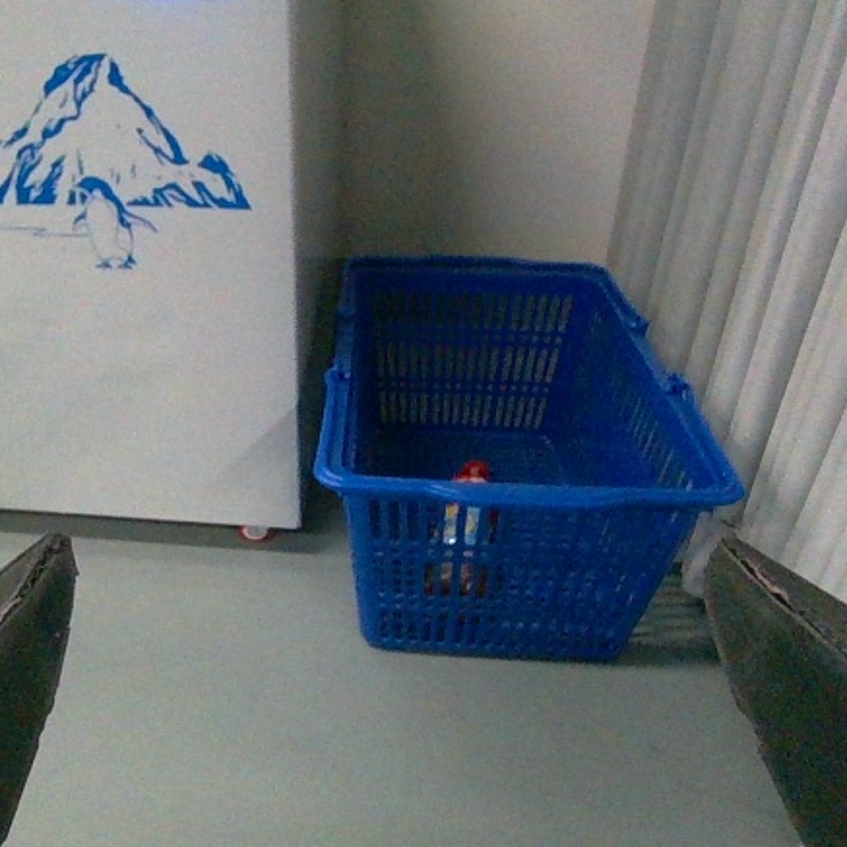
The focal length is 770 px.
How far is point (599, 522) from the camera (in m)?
0.634
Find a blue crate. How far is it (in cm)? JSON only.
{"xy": [510, 363], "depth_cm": 98.1}
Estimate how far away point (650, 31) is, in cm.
88.5
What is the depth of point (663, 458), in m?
0.694
